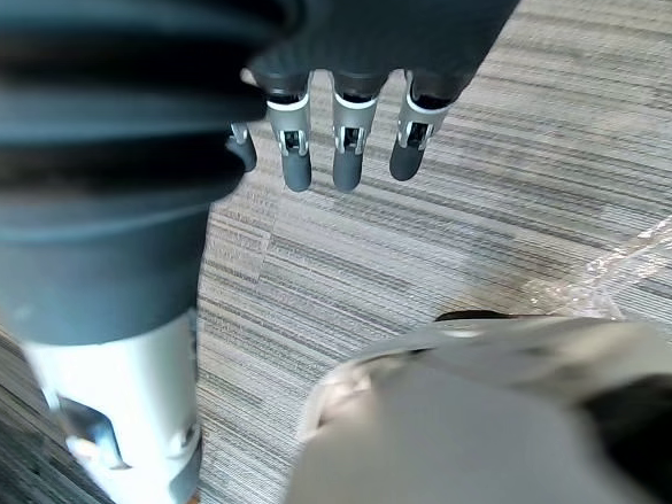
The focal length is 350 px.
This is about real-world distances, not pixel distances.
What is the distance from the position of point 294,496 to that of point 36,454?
3.169 feet

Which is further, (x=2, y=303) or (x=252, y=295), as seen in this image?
(x=252, y=295)

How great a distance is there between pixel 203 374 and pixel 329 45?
66.4 cm

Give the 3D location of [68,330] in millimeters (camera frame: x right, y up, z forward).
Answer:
(-53, -15, 66)

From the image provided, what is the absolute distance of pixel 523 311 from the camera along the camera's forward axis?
0.478m

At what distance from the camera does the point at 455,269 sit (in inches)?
20.13

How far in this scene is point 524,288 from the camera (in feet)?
1.578

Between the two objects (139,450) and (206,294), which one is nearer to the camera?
(139,450)

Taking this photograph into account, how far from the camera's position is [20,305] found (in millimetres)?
63

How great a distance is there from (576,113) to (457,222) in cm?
20.5

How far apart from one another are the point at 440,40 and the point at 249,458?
2.181ft

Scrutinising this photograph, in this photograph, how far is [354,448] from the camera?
0.128m

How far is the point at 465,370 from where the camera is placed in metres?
0.158

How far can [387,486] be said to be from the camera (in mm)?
109

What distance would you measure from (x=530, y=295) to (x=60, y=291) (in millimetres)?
525

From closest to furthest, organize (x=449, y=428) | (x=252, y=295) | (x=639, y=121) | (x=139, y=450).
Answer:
1. (x=139, y=450)
2. (x=449, y=428)
3. (x=639, y=121)
4. (x=252, y=295)

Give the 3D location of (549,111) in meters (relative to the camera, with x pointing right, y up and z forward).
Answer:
(0.293, 0.192, 0.498)

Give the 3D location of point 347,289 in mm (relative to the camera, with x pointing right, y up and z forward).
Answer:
(18, -62, 560)

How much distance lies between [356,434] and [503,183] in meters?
0.468

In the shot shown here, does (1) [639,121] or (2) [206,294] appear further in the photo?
(2) [206,294]

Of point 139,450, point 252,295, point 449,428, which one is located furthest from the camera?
point 252,295

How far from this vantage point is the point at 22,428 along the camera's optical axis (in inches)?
29.48

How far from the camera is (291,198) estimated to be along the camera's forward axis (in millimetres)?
615
